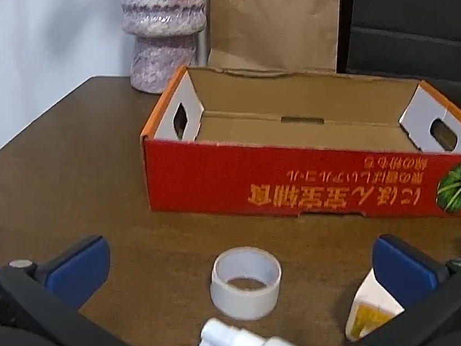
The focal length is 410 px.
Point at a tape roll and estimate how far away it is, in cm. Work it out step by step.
Position in the image: (242, 263)
Endpoints: (211, 278), (279, 288)
Size in pixels = sqrt((279 - 211)^2 + (288 - 278)^2) = 69 px
Real size ≈ 4.3 cm
Distance from the camera = focal length * real size / size in pixels = 410 * 4.3 / 69 = 25.6 cm
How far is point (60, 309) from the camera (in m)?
0.072
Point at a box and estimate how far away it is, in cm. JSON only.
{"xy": [199, 153], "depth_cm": 32.8}
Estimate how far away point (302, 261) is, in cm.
30.6
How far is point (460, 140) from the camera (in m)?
0.409
